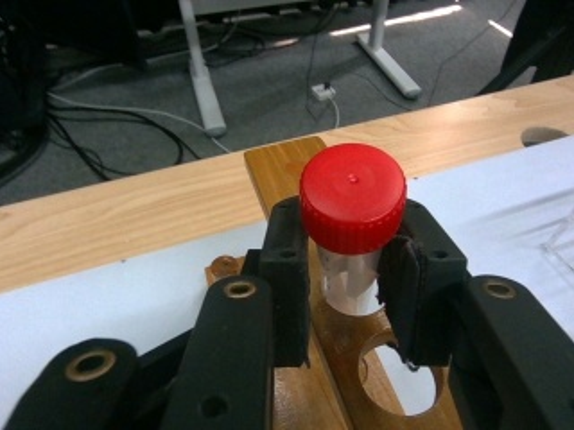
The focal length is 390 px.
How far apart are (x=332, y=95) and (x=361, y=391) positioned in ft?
4.778

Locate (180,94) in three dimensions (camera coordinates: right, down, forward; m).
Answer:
(-0.406, -0.463, 1.514)

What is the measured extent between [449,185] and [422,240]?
0.213m

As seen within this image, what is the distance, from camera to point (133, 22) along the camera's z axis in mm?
1279

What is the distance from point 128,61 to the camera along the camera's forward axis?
1.392m

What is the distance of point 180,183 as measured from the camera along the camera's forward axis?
1.006 feet

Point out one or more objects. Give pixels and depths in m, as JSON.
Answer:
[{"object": "wooden rack", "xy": [287, 165], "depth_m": 0.160}, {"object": "red cap", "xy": [354, 199], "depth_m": 0.070}]

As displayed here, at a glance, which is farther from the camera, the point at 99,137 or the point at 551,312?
the point at 99,137

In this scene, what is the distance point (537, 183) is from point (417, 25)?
6.190 ft

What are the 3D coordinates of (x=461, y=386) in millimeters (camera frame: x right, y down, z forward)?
(32, 31, 69)

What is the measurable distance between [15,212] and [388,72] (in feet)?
4.834

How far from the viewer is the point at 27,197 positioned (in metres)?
1.179

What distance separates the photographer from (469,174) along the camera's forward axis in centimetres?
27.5

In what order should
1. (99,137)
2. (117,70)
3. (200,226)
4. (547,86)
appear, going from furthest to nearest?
(117,70) > (99,137) > (547,86) > (200,226)

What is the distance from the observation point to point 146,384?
2.43 inches

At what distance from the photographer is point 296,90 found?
1.512 m

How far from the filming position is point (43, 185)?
47.64 inches
